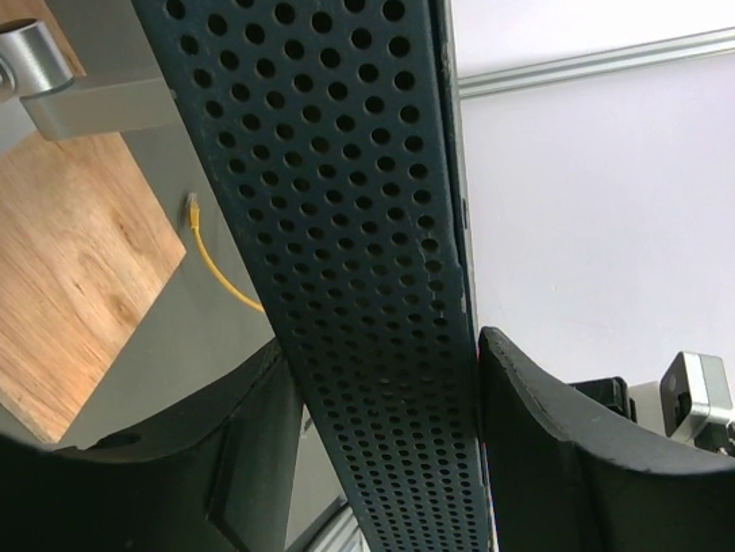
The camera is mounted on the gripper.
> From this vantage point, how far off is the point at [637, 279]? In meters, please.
0.864 meters from the camera.
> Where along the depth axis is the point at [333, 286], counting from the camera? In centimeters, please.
It's about 10.6 centimeters away.
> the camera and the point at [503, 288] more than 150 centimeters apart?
No
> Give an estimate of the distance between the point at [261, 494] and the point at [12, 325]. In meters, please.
Around 0.324 meters, point to point.
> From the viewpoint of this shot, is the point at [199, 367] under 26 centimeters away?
No
